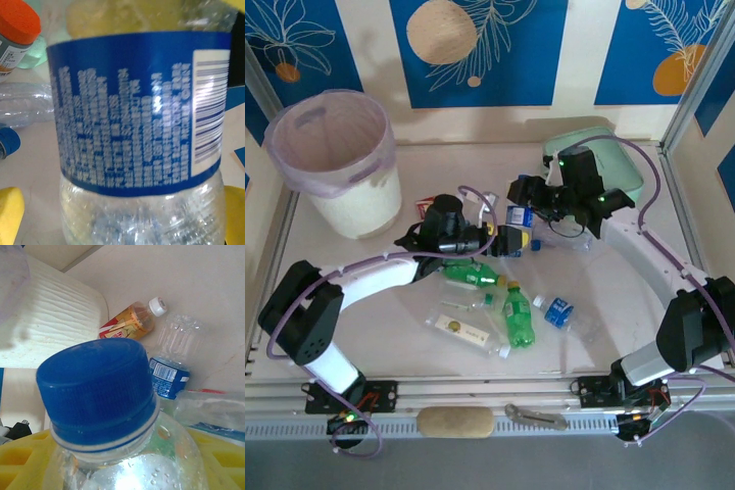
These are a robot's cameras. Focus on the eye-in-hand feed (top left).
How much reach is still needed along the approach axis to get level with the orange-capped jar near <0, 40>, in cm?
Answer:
15.8 cm.
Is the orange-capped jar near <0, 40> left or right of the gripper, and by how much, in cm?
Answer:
12.5 cm to the left.
